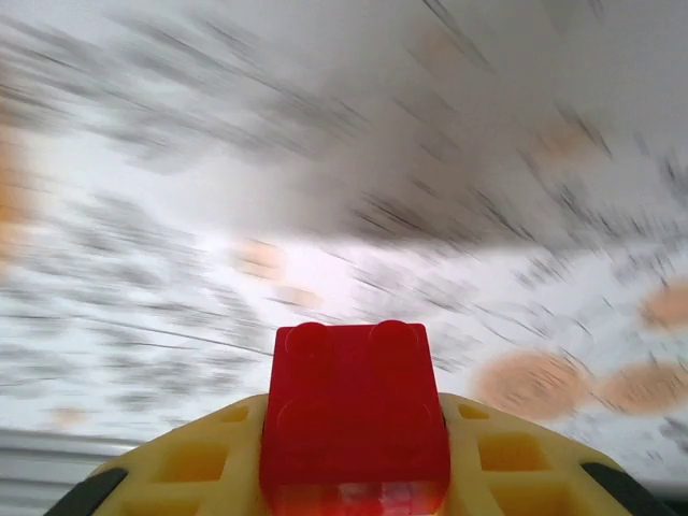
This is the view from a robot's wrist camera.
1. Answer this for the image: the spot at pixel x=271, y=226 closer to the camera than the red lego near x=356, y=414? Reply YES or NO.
NO
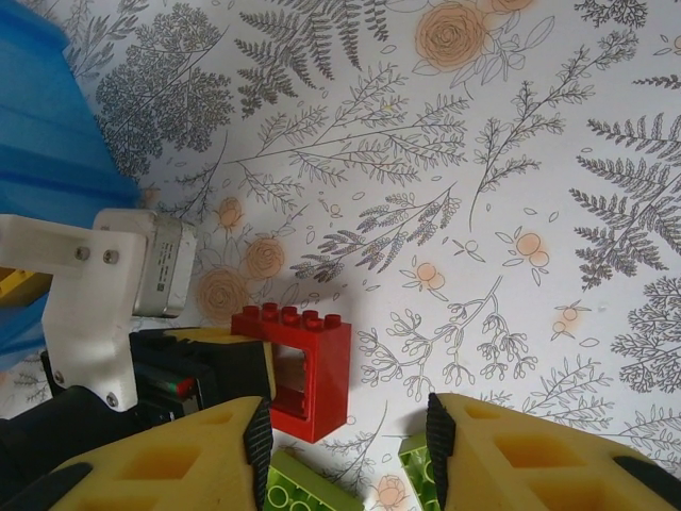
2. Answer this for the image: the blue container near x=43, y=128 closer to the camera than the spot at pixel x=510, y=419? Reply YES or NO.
NO
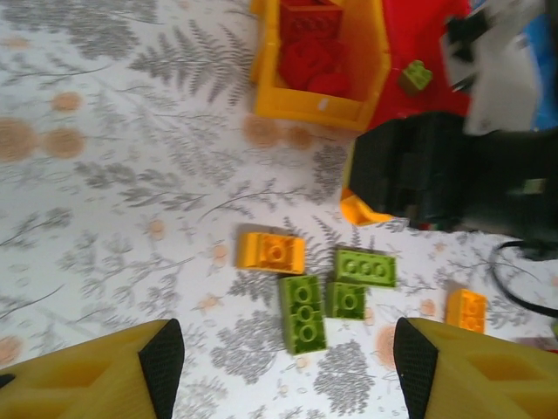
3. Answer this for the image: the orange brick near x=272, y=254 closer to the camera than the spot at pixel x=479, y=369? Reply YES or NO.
NO
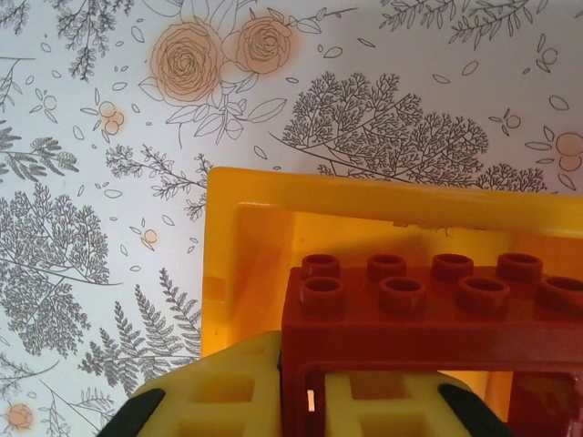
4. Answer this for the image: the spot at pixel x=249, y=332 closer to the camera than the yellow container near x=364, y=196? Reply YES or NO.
NO
